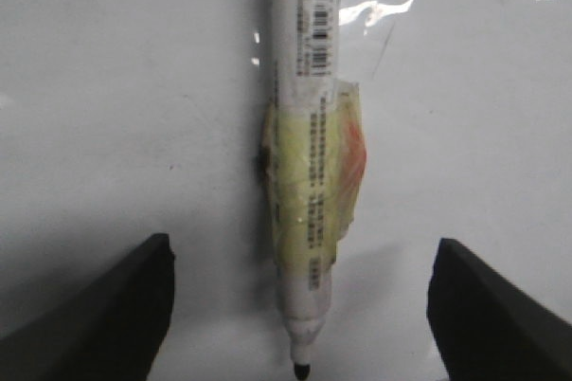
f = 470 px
- In the wrist-mounted camera's picture, how far above or below the tool's aim does the marker appear, in centimeters?
- 3.2 centimetres up
- How far away from the viewer does the marker sit, in centimeters?
- 10.9 centimetres
- How far must I translate sideways so my jaws align with the marker, in centimeters?
- 0.3 centimetres to the right
